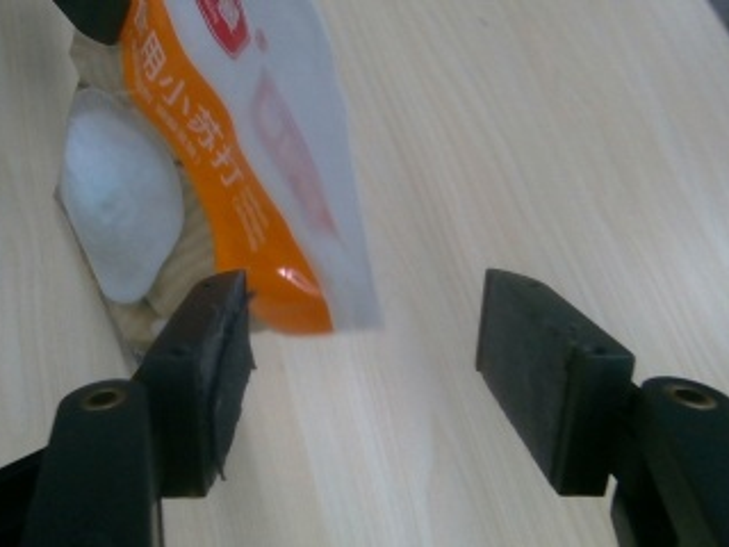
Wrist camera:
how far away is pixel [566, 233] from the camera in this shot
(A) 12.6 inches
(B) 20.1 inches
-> A
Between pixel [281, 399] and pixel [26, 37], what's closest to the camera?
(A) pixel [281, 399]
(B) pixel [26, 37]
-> A
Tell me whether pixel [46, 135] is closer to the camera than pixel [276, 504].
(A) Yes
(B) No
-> B
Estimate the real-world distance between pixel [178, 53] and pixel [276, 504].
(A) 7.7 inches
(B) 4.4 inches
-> A
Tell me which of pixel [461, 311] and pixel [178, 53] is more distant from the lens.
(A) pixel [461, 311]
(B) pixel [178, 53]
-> A
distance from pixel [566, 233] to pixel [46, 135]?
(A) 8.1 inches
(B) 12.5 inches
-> B
